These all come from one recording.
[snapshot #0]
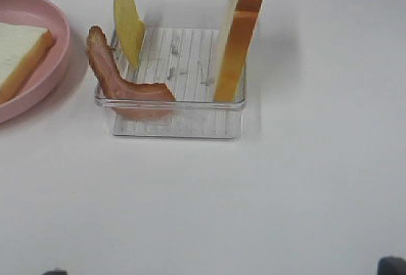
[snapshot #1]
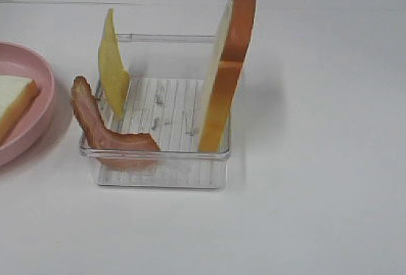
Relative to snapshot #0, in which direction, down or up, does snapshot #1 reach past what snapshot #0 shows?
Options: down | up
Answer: up
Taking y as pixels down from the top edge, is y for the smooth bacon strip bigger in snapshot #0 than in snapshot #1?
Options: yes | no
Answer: no
